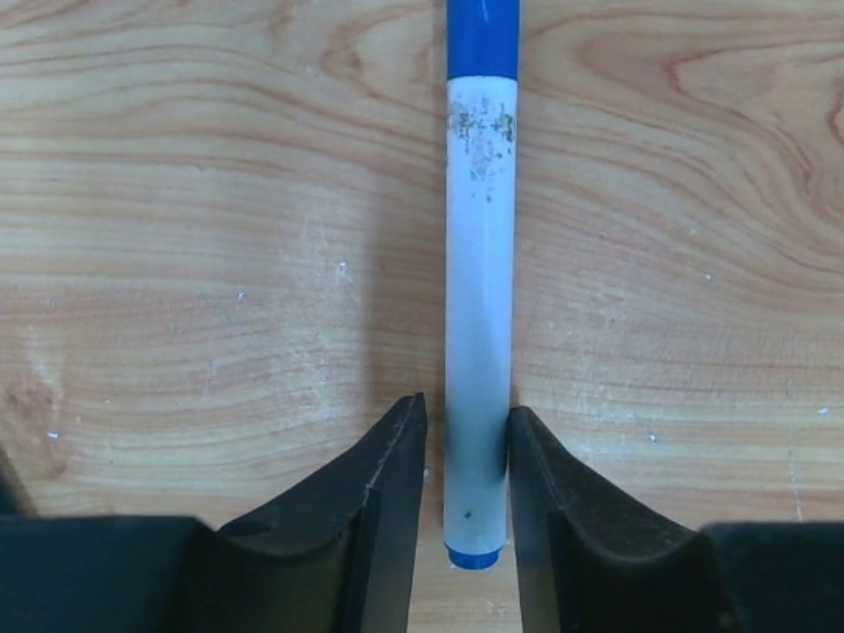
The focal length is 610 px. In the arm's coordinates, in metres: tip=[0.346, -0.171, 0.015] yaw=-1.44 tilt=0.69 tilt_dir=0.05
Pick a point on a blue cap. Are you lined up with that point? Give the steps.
Blue cap: pixel (483, 20)
Where the gripper would land if it went straight down: (462, 414)
Error right in the picture ≈ 0.002 m
Error up in the picture ≈ 0.085 m
Picture right, in the arm's axes = (cos(yaw), sin(yaw)) = (cos(-1.44), sin(-1.44)) = (0.130, -0.991)
Picture up, in the arm's axes = (-sin(yaw), cos(yaw)) = (0.991, 0.130)
Move = error right · picture right + error up · picture up = 0.002 · (0.130, -0.991) + 0.085 · (0.991, 0.130) = (0.084, 0.009) m
Target = tip + move = (0.346, -0.171) + (0.084, 0.009) = (0.430, -0.162) m
Length of the move = √(0.084² + 0.009²) = 0.084 m
Lined up (within 0.02 m)? 0.084 ≥ 0.02, so no
